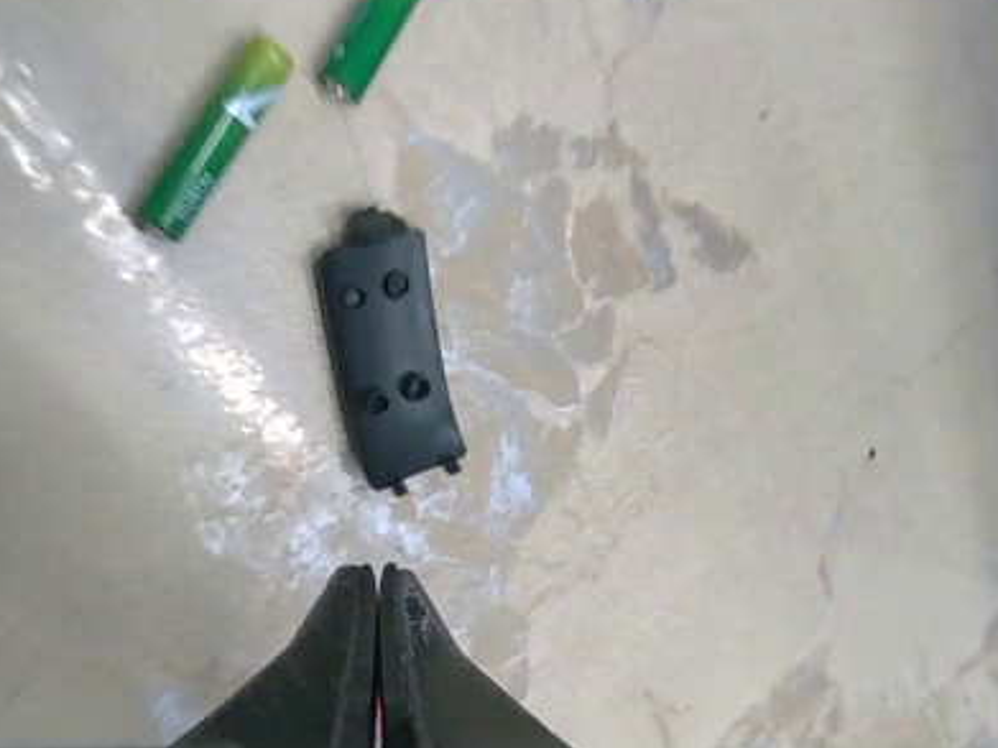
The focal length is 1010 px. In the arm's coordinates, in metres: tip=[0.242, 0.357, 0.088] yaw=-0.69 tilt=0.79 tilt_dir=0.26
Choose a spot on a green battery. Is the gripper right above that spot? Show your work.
Green battery: pixel (251, 82)
Where the gripper would land: (187, 465)
Offset right in the image ≈ 0.012 m
Offset up in the image ≈ 0.078 m
Image right, in the arm's axes = (cos(yaw), sin(yaw)) = (cos(-0.69), sin(-0.69)) = (0.771, -0.637)
Image up, in the arm's axes = (-sin(yaw), cos(yaw)) = (0.637, 0.771)
Move = offset right × image right + offset up × image up = 0.012 × (0.771, -0.637) + 0.078 × (0.637, 0.771) = (0.059, 0.052) m
Goal = tip + move = (0.242, 0.357) + (0.059, 0.052) = (0.301, 0.409) m
Length of the move = √(0.059² + 0.052²) = 0.079 m
Lined up (within 0.02 m)? 0.079 ≥ 0.02, so no
